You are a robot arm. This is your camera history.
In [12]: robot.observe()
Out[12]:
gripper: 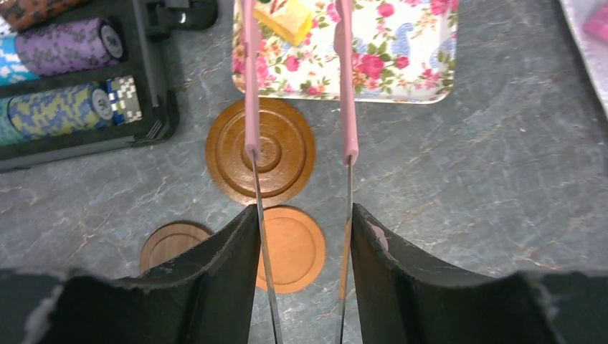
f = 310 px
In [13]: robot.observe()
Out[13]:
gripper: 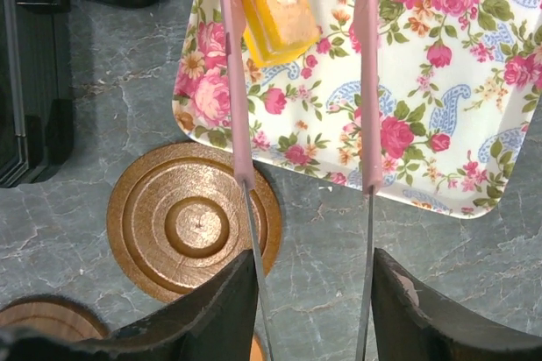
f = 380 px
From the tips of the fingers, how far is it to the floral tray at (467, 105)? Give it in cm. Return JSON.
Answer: {"estimate_cm": 16.1}
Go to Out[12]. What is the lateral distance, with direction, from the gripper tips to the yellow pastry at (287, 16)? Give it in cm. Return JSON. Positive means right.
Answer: {"right_cm": -1.5}
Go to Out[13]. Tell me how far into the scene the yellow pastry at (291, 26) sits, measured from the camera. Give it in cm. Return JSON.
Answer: {"estimate_cm": 19.7}
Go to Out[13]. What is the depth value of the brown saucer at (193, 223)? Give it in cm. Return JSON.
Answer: {"estimate_cm": 24.3}
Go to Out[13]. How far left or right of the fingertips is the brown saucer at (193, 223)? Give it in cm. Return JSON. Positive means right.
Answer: {"right_cm": -7.8}
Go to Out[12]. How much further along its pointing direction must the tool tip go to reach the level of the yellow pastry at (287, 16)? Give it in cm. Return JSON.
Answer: {"estimate_cm": 20.2}
